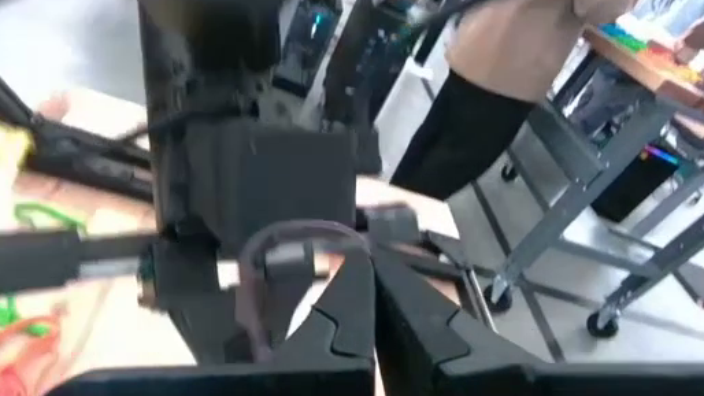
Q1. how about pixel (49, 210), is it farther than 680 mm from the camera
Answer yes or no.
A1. No.

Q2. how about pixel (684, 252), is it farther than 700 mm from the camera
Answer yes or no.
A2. Yes.

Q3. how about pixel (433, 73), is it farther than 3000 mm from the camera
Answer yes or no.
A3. Yes.

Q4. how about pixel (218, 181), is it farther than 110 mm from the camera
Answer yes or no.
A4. Yes.

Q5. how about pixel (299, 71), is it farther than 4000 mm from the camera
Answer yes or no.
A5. No.

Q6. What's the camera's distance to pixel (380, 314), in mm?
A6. 88 mm.

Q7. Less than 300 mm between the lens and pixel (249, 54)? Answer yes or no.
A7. Yes.

